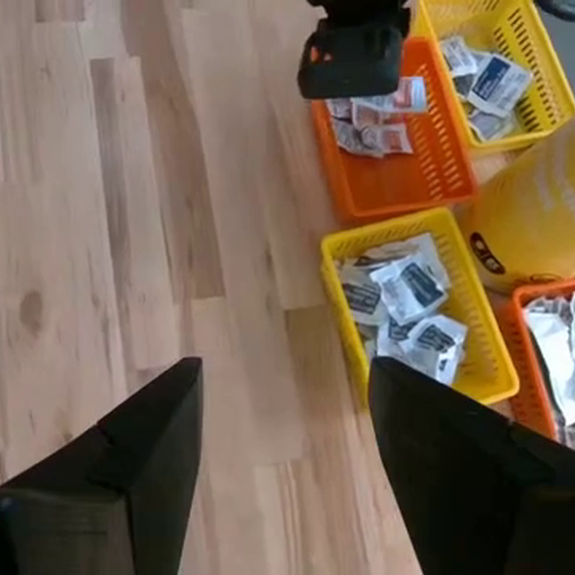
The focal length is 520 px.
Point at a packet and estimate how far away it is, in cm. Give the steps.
Pixel: (502, 82)
Edge pixels: (486, 112), (512, 61)
Size in the image = sqrt((512 - 486)^2 + (112 - 61)^2) = 57 px
Actual size: about 5.1 cm
Depth = focal length * actual size / size in the image = 520 * 5.1 / 57 = 46.5 cm
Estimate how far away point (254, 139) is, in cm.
46.4
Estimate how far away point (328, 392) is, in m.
0.421
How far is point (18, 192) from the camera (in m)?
0.423
